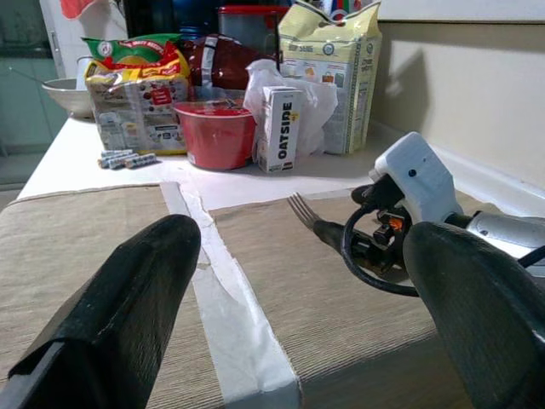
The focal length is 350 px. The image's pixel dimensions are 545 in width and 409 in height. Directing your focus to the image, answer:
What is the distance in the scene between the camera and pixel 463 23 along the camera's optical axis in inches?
17.87

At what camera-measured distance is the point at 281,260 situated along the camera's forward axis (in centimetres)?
31.5

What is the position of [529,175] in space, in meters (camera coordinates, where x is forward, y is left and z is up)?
(0.405, -0.300, 0.034)

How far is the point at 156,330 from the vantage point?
0.241 feet

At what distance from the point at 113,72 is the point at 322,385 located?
19.83 inches

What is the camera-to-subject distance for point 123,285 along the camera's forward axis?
0.208ft

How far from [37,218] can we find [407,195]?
0.37 metres

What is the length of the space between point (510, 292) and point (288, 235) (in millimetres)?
293

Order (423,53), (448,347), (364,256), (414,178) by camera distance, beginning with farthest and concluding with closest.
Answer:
(423,53) → (364,256) → (414,178) → (448,347)

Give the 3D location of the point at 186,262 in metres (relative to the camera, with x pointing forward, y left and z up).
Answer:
(0.092, 0.024, -0.016)

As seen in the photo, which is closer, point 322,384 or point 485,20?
point 322,384

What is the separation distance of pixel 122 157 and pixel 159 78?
12.8 cm

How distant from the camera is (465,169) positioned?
1.558ft

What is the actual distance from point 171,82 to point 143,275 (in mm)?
496

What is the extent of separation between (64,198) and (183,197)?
0.451 ft

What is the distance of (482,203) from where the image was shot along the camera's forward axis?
43.4 centimetres

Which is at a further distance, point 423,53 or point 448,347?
point 423,53

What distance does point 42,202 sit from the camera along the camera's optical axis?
391 millimetres

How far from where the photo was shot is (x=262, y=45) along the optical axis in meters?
0.60

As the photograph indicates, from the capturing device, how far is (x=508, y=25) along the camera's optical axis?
0.40 meters

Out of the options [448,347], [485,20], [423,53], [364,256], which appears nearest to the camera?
[448,347]

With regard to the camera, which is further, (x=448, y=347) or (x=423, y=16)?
(x=423, y=16)

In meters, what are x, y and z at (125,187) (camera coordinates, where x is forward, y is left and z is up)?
(0.434, 0.192, 0.020)
